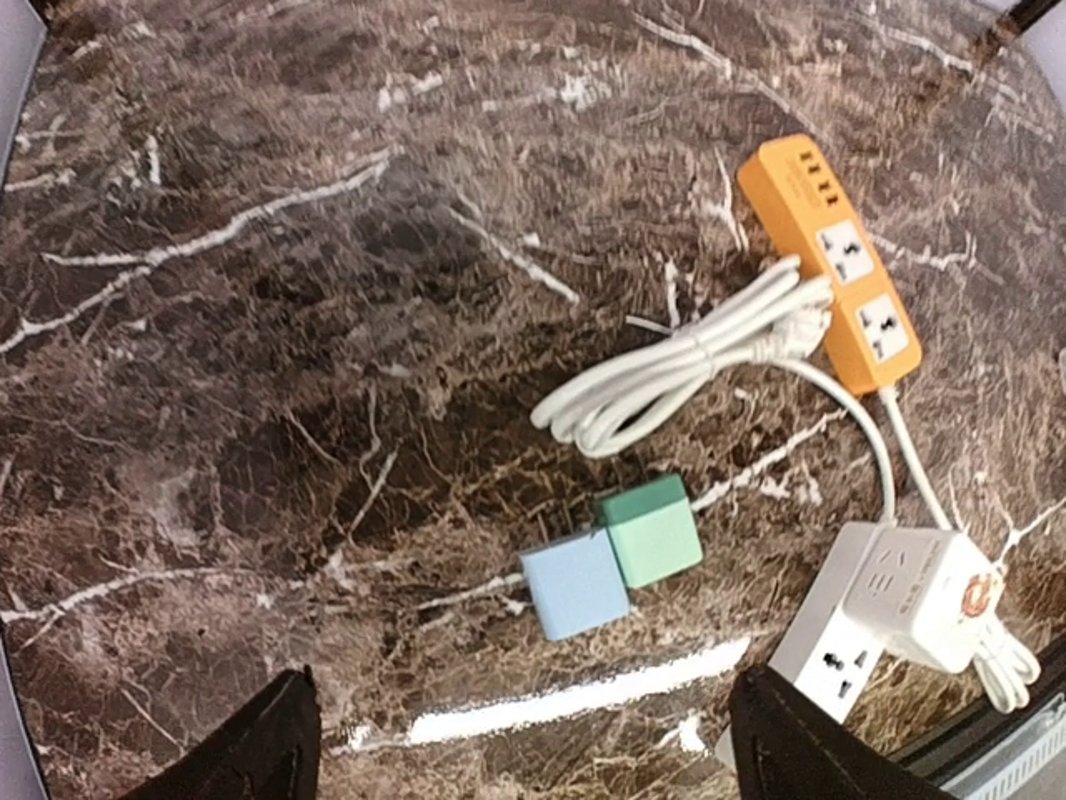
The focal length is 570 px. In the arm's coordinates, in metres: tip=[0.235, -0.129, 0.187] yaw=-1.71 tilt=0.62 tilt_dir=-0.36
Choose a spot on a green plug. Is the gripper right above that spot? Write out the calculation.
Green plug: pixel (650, 520)
Where the gripper would land: (474, 581)
Offset right in the picture ≈ 0.079 m
Offset up in the picture ≈ 0.027 m
Picture right, in the arm's axes = (cos(yaw), sin(yaw)) = (cos(-1.71), sin(-1.71)) = (-0.139, -0.990)
Picture up, in the arm's axes = (-sin(yaw), cos(yaw)) = (0.990, -0.139)
Move = offset right * picture right + offset up * picture up = 0.079 * (-0.139, -0.990) + 0.027 * (0.990, -0.139) = (0.016, -0.082) m
Goal = tip + move = (0.235, -0.129) + (0.016, -0.082) = (0.251, -0.211) m
Length of the move = sqrt(0.016^2 + (-0.082)^2) = 0.084 m
Lined up (within 0.02 m)? 0.084 >= 0.02, so no
